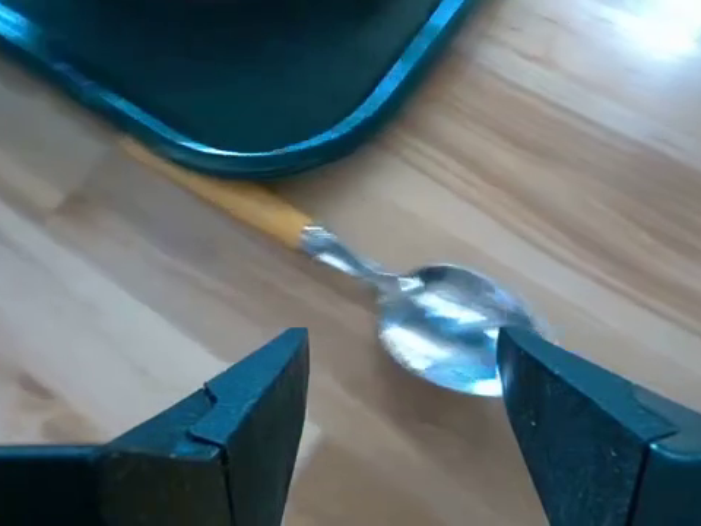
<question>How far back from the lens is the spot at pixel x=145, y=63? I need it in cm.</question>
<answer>Along the camera's viewing axis, the spot at pixel x=145, y=63 is 22.2 centimetres out.</answer>
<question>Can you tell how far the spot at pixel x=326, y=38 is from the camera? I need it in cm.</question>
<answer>The camera is separated from the spot at pixel x=326, y=38 by 21.9 centimetres.</answer>
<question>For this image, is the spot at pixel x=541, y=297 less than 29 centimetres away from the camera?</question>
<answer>Yes</answer>
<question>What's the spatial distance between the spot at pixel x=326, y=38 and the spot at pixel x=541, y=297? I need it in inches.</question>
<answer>Measured in 3D, the distance from the spot at pixel x=326, y=38 to the spot at pixel x=541, y=297 is 5.9 inches.</answer>
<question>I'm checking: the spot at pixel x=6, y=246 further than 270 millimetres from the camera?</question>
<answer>No</answer>
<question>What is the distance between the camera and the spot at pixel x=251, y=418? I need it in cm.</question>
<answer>Along the camera's viewing axis, the spot at pixel x=251, y=418 is 6.7 centimetres out.</answer>
